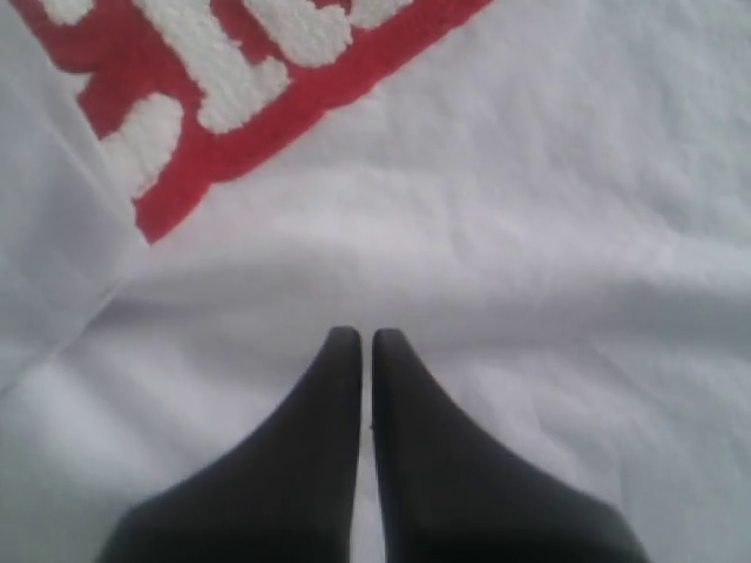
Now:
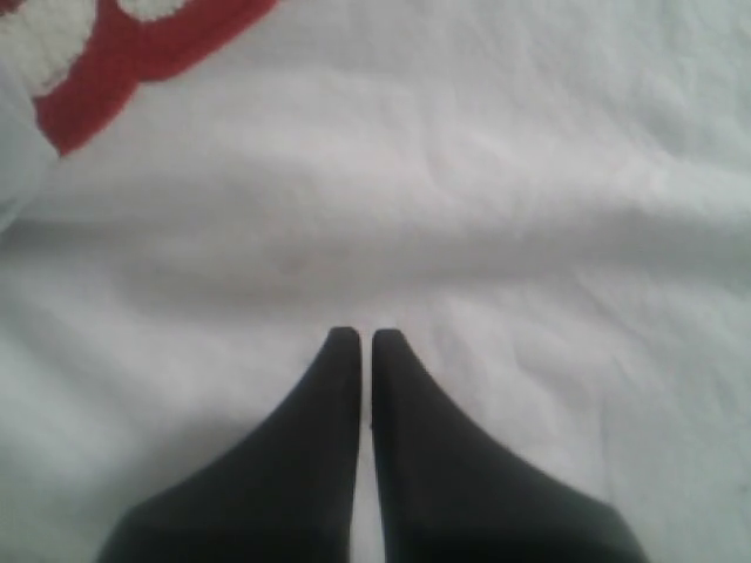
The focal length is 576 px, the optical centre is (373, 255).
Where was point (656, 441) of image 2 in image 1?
[675, 502]
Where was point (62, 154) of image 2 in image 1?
[150, 243]
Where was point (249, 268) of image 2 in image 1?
[298, 337]
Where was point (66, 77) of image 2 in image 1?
[155, 182]
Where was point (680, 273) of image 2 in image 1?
[691, 341]
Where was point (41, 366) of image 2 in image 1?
[125, 423]
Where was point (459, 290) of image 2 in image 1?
[484, 356]
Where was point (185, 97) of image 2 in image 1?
[249, 194]
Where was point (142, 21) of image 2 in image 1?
[216, 133]
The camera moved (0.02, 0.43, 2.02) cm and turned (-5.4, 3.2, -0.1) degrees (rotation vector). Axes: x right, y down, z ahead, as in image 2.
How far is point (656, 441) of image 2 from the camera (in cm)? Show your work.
In image 1: (675, 502)
Lens distortion: small
With the camera's turn undone = (675, 502) rotated by (5.4, -3.2, 0.1) degrees = (625, 435)
Parallax in x = 625 - 656 = -31 px
Pixels from centre = 625 - 373 = 252 px
Depth = (focal length * move right - pixels from centre * move ahead) / parallax = (576 * 0.02 - 252 * 2.02) / (-31) = (11.52 - 509.04) / (-31) = -497.52 / (-31) = 16.0 cm
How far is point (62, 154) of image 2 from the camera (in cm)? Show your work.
In image 1: (150, 243)
Lens distortion: small
With the camera's turn undone = (150, 243) rotated by (5.4, -3.2, 0.1) degrees = (111, 187)
Parallax in x = 111 - 62 = 49 px
Pixels from centre = 111 - 373 = -262 px
Depth = (focal length * move right - pixels from centre * move ahead) / parallax = (576 * 0.02 - (-262) * 2.02) / 49 = (11.52 - (-529.24)) / 49 = 540.76 / 49 = 11.0 cm
